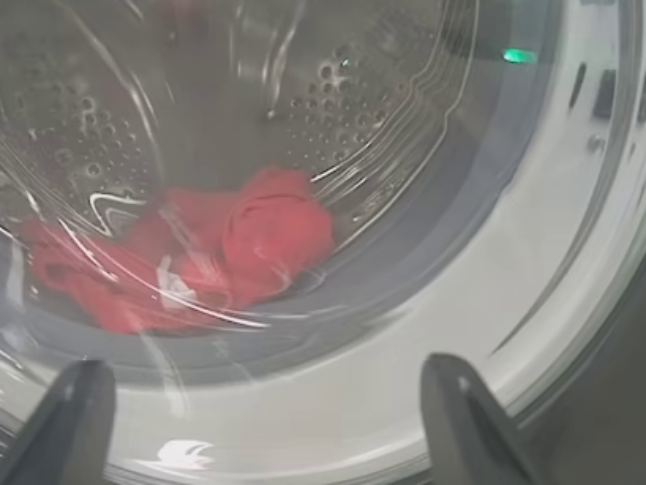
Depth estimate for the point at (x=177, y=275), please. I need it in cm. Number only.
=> 39.0
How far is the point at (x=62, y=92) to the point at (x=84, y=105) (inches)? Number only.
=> 0.5
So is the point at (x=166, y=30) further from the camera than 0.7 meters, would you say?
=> No.
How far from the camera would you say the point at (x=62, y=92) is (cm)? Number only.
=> 36.1
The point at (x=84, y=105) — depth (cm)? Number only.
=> 36.6
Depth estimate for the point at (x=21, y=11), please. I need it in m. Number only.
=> 0.343
